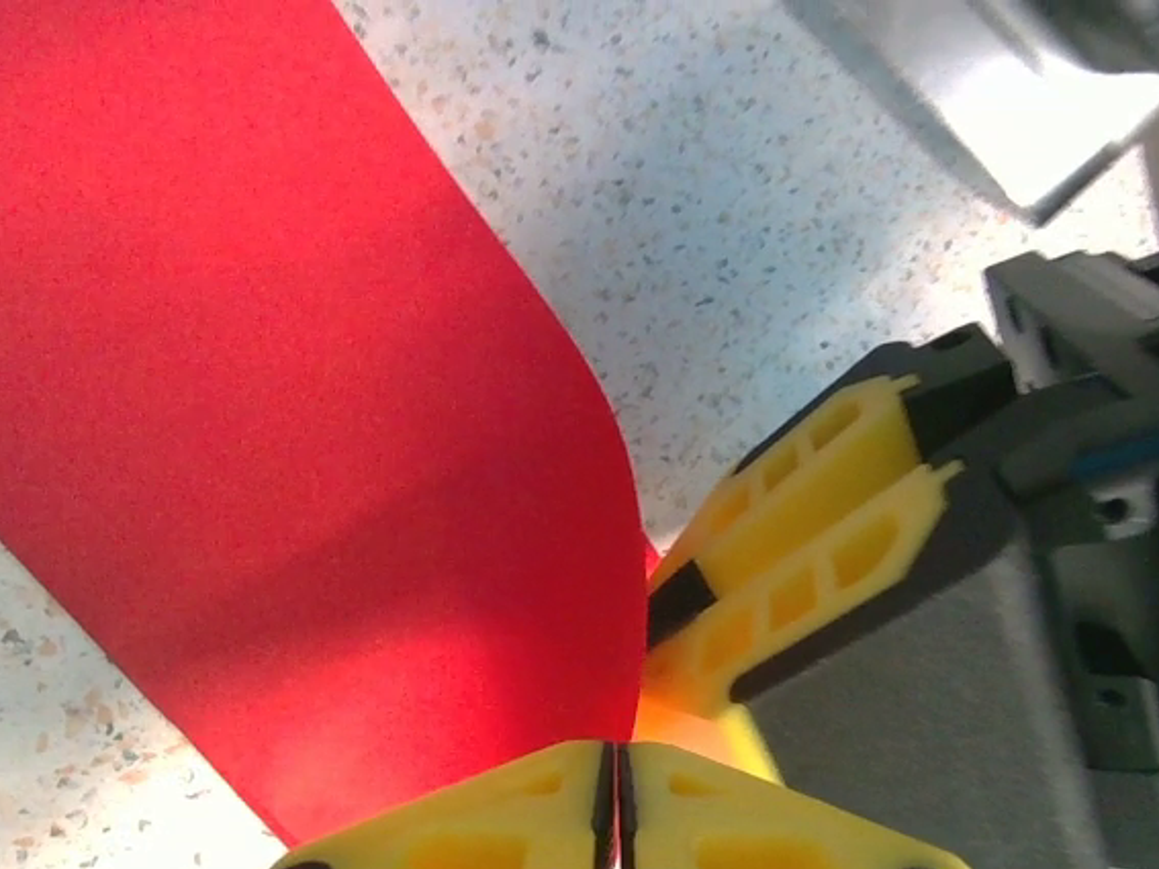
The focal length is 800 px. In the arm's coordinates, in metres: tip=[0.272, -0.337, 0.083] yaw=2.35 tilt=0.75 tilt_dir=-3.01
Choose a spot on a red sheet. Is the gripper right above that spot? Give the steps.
Red sheet: pixel (274, 418)
Spot straight below the gripper: (440, 696)
Gap right in the picture ≈ -0.033 m
Gap up in the picture ≈ 0.052 m
Picture right, in the arm's axes = (cos(yaw), sin(yaw)) = (cos(2.35), sin(2.35)) = (-0.703, 0.711)
Picture up, in the arm's axes = (-sin(yaw), cos(yaw)) = (-0.711, -0.703)
Move = gap right × picture right + gap up × picture up = -0.033 × (-0.703, 0.711) + 0.052 × (-0.711, -0.703) = (-0.014, -0.060) m
New position = tip + move = (0.272, -0.337) + (-0.014, -0.060) = (0.258, -0.397) m
Length of the move = √((-0.014)² + (-0.060)²) = 0.062 m
Lined up (within 0.02 m)? 0.062 ≥ 0.02, so no
